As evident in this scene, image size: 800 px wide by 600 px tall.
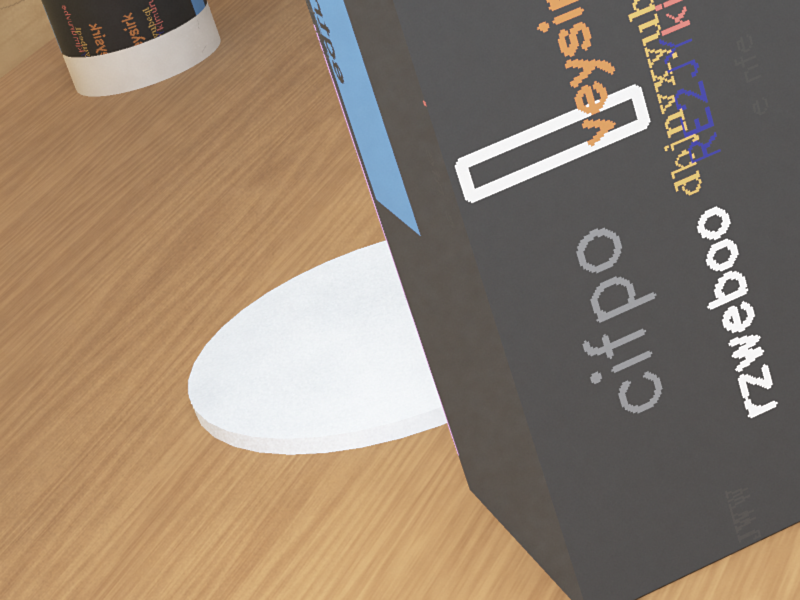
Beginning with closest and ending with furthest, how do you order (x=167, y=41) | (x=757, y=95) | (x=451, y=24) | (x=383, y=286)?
(x=451, y=24)
(x=757, y=95)
(x=383, y=286)
(x=167, y=41)

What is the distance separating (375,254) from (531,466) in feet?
0.586

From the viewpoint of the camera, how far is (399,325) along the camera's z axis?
0.487 metres

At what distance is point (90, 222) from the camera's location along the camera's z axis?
0.628m

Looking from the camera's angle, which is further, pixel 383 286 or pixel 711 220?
pixel 383 286

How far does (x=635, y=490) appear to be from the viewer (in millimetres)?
359

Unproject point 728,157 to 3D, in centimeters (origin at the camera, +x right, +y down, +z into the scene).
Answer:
(5.3, -2.3, 34.5)

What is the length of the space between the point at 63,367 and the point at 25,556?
94mm

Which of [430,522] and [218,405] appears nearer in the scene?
[430,522]

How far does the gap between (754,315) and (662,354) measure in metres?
0.018

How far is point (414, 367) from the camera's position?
465 mm

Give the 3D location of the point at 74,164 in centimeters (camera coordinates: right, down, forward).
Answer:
(-10.5, -4.4, 68.4)

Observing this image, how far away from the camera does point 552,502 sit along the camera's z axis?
35.4 cm

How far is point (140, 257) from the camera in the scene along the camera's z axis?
1.934ft

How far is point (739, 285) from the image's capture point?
0.353m

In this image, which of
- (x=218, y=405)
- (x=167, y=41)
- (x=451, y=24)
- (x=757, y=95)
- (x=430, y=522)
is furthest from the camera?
(x=167, y=41)

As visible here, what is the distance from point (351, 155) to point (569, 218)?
0.278 meters

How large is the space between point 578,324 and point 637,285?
0.46 inches

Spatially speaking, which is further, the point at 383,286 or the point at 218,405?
the point at 383,286

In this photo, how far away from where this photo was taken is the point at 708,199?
0.346 metres

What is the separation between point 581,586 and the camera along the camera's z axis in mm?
361

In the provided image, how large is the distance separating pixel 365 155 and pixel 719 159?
2.70 inches

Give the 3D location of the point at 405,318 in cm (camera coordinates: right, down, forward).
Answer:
(0.1, 0.4, 49.0)
